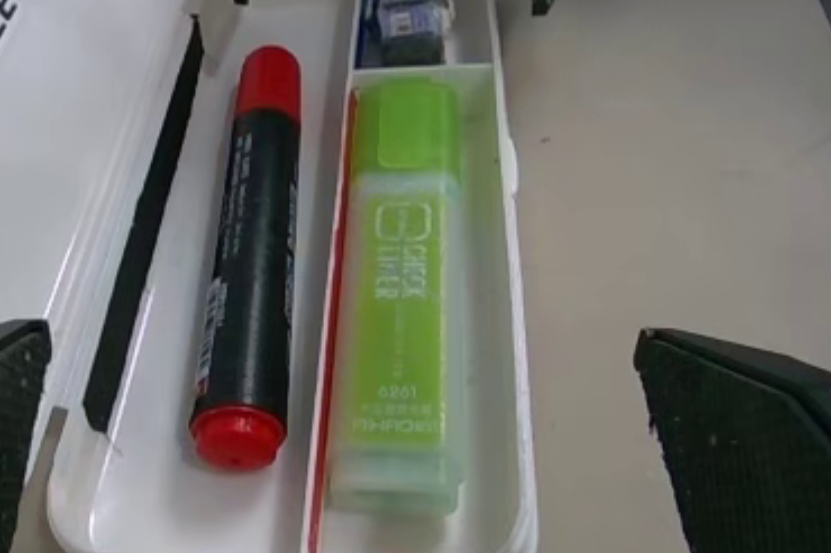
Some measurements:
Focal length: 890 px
Query: Before grasping, the arm should get the red marker @ (243, 255) into the image centre. Should the camera yaw left or right?
Result: Left
Query: Which direction, left or right, should a viewer glance to move from the green marker @ (396, 288) over to the red marker @ (243, 255) in this picture?
Result: Left
